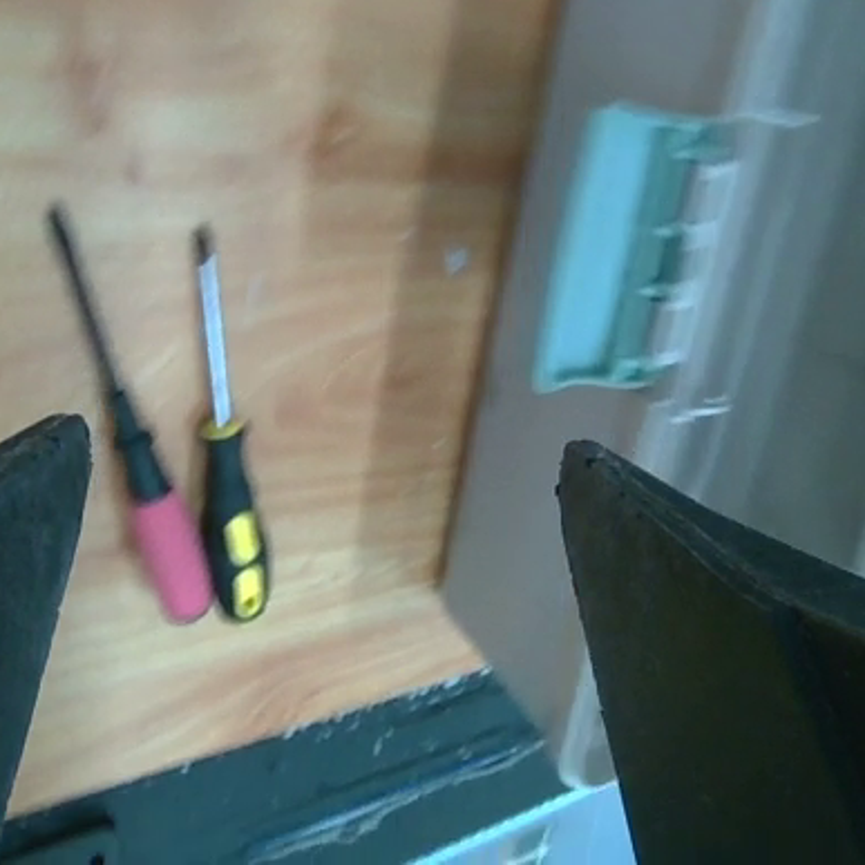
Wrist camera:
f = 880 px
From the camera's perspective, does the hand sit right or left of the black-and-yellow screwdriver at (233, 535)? right
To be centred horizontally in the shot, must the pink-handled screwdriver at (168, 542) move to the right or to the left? right
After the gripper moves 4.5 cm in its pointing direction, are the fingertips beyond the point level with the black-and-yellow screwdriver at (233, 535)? no
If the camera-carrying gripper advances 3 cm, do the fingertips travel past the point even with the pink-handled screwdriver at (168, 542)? no
